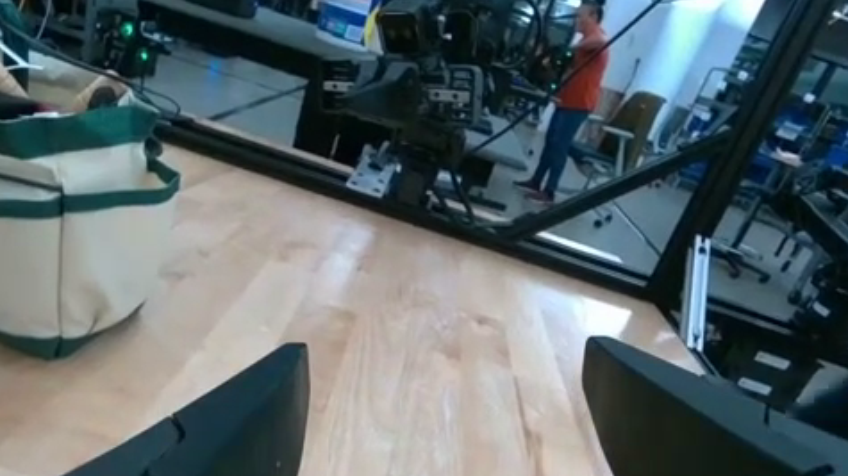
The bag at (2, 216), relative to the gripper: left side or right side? left
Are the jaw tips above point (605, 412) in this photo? yes
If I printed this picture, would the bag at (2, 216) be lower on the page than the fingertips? no
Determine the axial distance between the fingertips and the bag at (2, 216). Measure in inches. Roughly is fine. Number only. 7
